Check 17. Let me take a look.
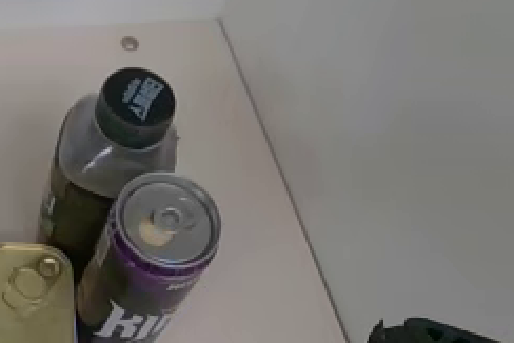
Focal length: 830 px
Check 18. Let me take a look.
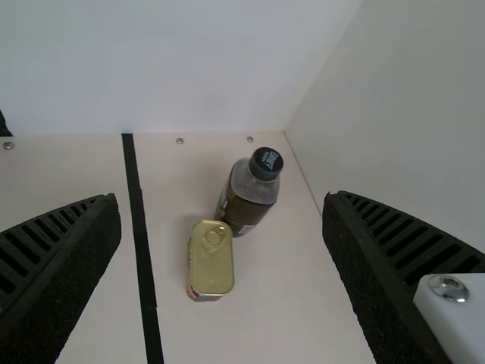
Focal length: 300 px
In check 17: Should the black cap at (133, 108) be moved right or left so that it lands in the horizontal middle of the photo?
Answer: right
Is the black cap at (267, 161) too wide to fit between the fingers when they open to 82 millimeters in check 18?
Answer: nope
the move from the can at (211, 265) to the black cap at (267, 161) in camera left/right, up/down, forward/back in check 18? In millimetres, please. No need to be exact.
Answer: 70 to the right, 133 up and 34 back
